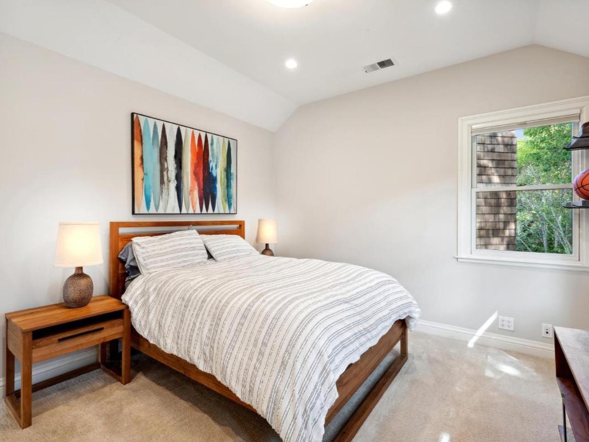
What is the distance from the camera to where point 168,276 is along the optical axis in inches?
94.2

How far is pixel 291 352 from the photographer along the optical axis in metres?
1.48

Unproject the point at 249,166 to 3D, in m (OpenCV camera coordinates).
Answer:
(-0.59, -0.72, 4.15)

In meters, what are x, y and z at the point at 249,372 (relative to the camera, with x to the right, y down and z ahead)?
(-0.23, 0.77, 1.60)

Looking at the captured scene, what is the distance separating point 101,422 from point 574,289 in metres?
3.60

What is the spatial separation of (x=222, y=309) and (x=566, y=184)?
299 cm

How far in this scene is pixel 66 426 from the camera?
189 cm

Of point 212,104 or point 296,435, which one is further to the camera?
point 212,104

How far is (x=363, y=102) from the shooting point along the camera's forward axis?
12.0ft

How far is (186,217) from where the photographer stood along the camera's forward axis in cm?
339

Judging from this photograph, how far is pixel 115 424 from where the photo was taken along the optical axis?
189cm

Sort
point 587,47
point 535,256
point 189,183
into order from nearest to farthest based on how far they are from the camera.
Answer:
point 587,47 → point 535,256 → point 189,183

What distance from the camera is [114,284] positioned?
108 inches

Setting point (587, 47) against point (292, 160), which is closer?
point (587, 47)

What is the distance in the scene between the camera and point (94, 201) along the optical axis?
2.67 metres

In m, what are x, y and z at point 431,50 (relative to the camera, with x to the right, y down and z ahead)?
(1.24, -1.54, 2.79)

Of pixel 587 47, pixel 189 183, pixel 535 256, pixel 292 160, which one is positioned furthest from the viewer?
pixel 292 160

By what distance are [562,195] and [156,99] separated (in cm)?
383

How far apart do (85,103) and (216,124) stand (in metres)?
1.36

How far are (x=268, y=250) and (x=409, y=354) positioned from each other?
6.68ft

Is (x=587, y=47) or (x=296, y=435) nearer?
(x=296, y=435)

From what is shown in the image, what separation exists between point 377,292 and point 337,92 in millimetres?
2597

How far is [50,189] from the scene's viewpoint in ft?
7.94
